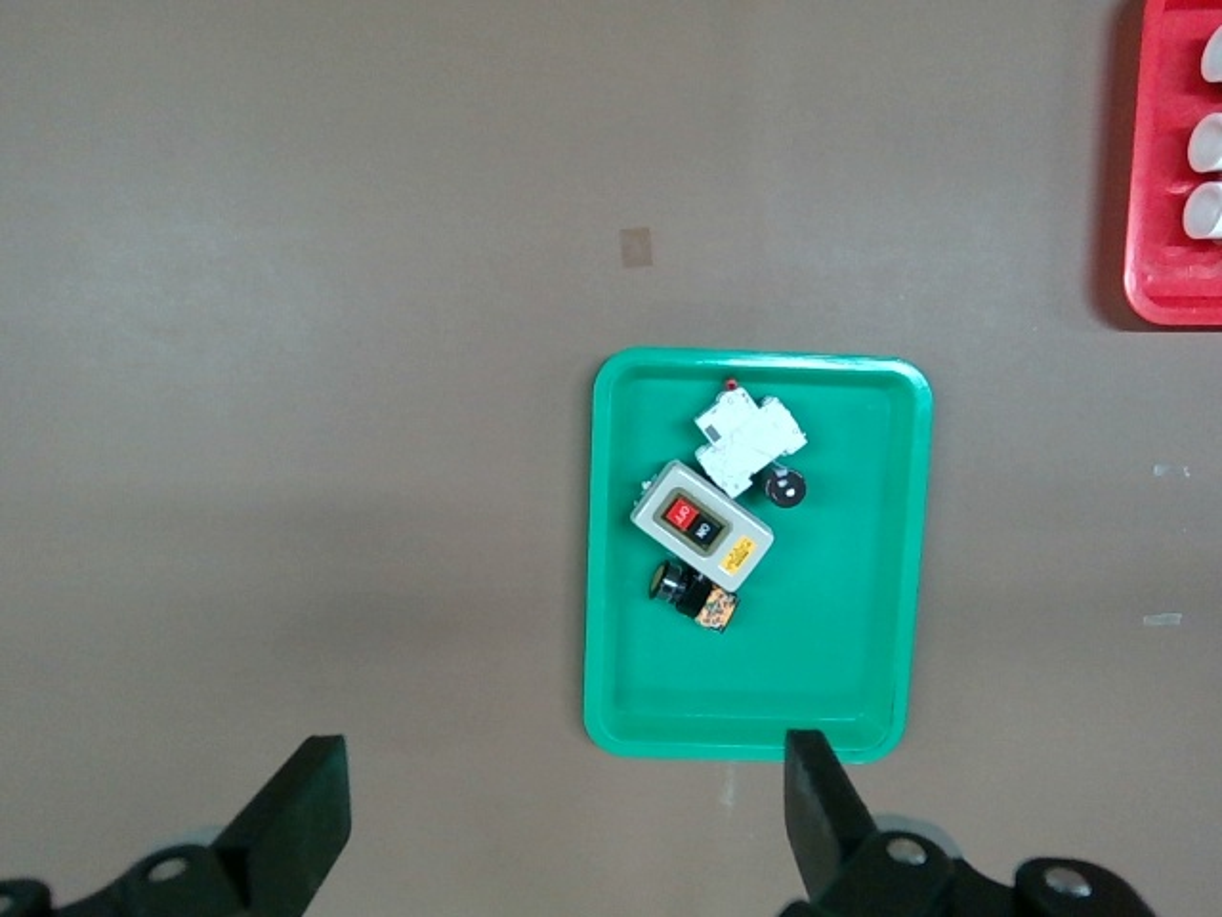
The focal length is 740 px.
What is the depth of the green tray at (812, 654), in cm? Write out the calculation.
True size ≈ 32.9 cm
Edges: (748, 758), (765, 354)
Size in pixels = √((765 - 748)² + (758 - 354)²) = 404 px
Depth = focal length × true size / size in pixels = 740 × 32.9 / 404 = 60.3 cm
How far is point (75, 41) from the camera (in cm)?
57.0
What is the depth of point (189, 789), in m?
0.642
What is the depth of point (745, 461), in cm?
56.8
